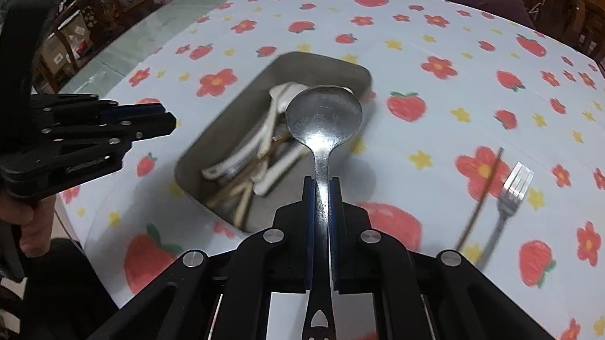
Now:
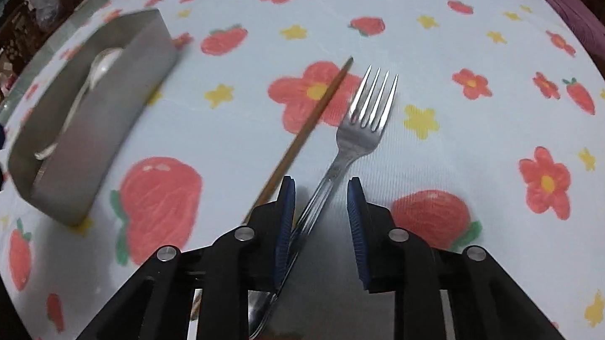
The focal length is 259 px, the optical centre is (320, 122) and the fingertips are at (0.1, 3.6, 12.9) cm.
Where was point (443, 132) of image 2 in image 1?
[545, 208]
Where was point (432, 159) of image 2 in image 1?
[539, 223]
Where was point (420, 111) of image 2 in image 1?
[536, 193]
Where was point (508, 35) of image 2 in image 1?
[584, 135]
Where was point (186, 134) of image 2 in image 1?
[402, 188]
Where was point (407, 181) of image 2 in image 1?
[527, 234]
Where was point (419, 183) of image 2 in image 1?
[532, 236]
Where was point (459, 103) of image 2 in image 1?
[554, 189]
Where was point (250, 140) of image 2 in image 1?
[450, 200]
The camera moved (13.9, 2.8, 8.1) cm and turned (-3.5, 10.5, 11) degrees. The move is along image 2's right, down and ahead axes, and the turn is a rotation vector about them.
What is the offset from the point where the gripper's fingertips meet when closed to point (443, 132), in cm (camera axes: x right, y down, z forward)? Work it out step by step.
In image 1: (545, 208)
Lens distortion: too large to triangulate
Estimated depth: about 15.5 cm
Right of the camera: about 8.0 cm
Down from the camera: about 0.7 cm
Offset = (right, down, depth) - fingertips = (8.0, 0.7, 15.5) - (0.1, 3.6, 12.9) = (7.9, -2.9, 2.6) cm
Is that point where the fingertips would close? no
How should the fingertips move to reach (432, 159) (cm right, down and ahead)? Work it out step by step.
In image 1: (539, 223)
Lens distortion: too large to triangulate
Estimated depth: about 14.4 cm
Right of the camera: about 6.7 cm
Down from the camera: about 2.3 cm
Offset = (right, down, depth) - fingertips = (6.7, 2.3, 14.4) - (0.1, 3.6, 12.9) = (6.6, -1.3, 1.5) cm
Is that point where the fingertips would close? no
